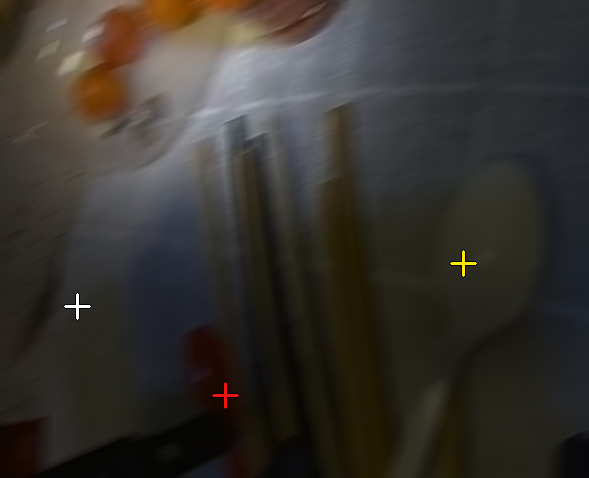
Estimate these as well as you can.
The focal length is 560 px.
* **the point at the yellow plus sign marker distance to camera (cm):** 17.2
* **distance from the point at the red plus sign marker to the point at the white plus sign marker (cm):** 18.3
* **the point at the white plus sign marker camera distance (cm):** 37.6
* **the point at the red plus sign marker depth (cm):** 24.3
